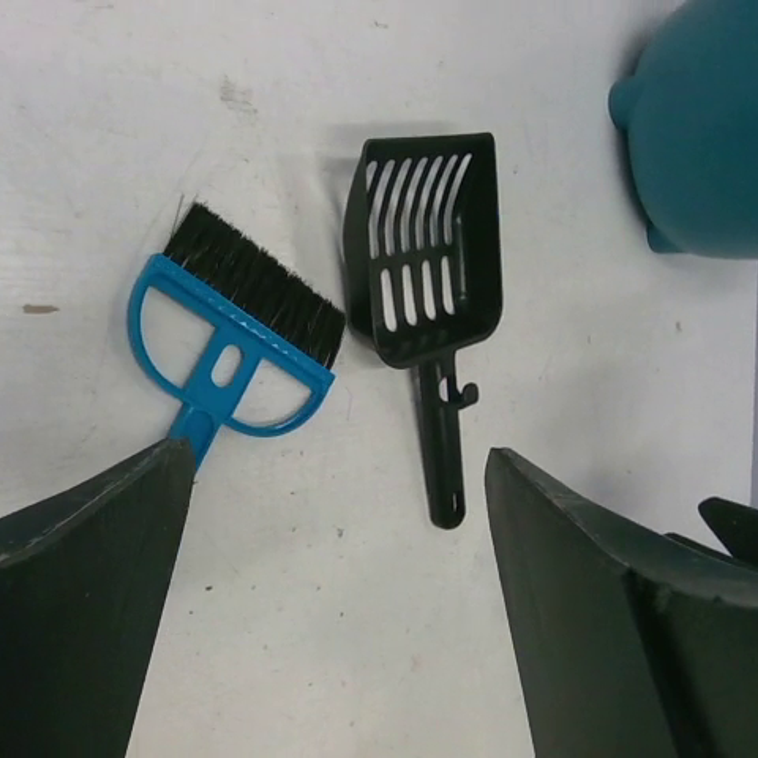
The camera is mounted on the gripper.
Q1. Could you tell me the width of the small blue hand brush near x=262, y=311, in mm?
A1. approximately 105 millimetres

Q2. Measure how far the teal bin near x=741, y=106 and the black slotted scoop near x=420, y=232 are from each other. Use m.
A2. approximately 0.231 metres

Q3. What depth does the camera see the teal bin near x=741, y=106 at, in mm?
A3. approximately 391 millimetres

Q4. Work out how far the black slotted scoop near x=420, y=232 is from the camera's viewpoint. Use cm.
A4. approximately 35.2 centimetres

